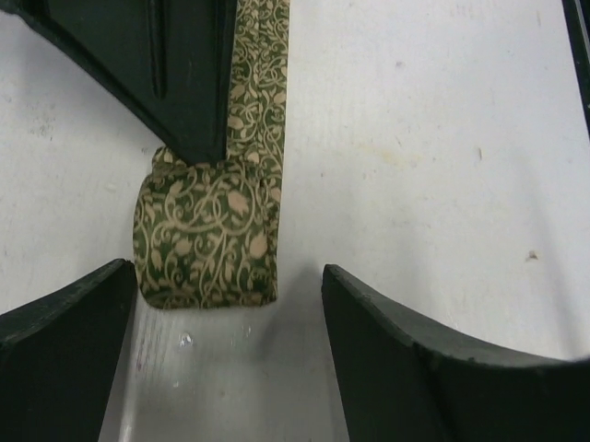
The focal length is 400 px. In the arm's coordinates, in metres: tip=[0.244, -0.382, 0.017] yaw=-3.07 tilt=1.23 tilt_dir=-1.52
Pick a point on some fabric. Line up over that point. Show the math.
Fabric: at (207, 206)
Going straight down, the gripper lands at: (225, 271)
Gap right in the image ≈ -0.008 m
Gap up in the image ≈ 0.018 m
Image right, in the arm's axes = (cos(yaw), sin(yaw)) = (cos(-3.07), sin(-3.07)) = (-0.997, -0.072)
Image up, in the arm's axes = (-sin(yaw), cos(yaw)) = (0.072, -0.997)
Move = gap right × image right + gap up × image up = -0.008 × (-0.997, -0.072) + 0.018 × (0.072, -0.997) = (0.009, -0.017) m
New position = tip + move = (0.244, -0.382) + (0.009, -0.017) = (0.253, -0.399) m
Length of the move = √(0.009² + (-0.017)²) = 0.019 m
Already lined up (within 0.02 m)? 0.019 < 0.02, so yes
